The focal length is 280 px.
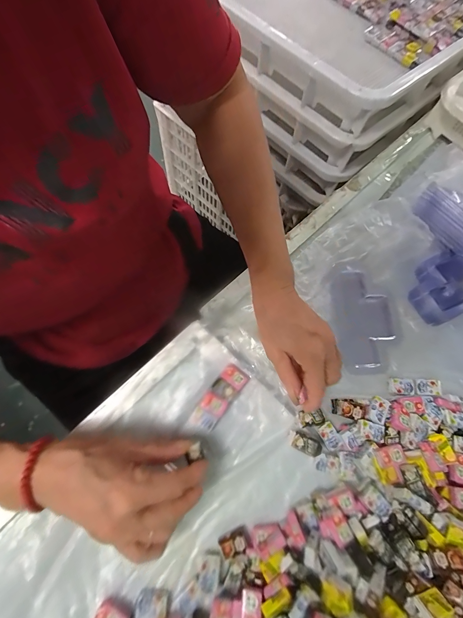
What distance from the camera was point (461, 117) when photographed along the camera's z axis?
1.435 feet

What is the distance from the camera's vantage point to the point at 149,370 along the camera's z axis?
315 mm

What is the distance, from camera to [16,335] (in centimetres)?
30.4

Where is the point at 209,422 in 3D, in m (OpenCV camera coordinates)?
(-0.023, 0.119, 0.297)

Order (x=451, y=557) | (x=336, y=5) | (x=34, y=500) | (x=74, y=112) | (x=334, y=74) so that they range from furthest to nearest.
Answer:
(x=336, y=5), (x=334, y=74), (x=451, y=557), (x=34, y=500), (x=74, y=112)

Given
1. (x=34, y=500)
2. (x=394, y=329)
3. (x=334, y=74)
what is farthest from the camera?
(x=334, y=74)

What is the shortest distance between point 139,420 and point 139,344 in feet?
0.348

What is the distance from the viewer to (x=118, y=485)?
0.201 m

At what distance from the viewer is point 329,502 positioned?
268 millimetres

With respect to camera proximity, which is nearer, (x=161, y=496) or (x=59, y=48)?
(x=59, y=48)

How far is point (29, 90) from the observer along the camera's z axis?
157mm

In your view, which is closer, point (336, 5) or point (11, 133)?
point (11, 133)

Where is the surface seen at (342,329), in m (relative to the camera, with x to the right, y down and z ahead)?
(0.135, 0.024, 0.343)

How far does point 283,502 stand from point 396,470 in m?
0.117

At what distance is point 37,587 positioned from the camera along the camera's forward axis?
0.242m

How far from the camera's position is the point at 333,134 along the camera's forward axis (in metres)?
0.454

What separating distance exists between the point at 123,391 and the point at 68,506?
4.63 inches

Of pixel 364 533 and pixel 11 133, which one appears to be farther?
pixel 364 533

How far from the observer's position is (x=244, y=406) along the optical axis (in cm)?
31.2

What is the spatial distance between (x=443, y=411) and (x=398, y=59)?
1.859ft

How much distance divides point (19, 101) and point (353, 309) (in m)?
0.354

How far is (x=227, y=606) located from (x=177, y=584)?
1.90 inches

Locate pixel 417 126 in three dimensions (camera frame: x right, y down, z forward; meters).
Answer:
(0.324, -0.319, 0.496)
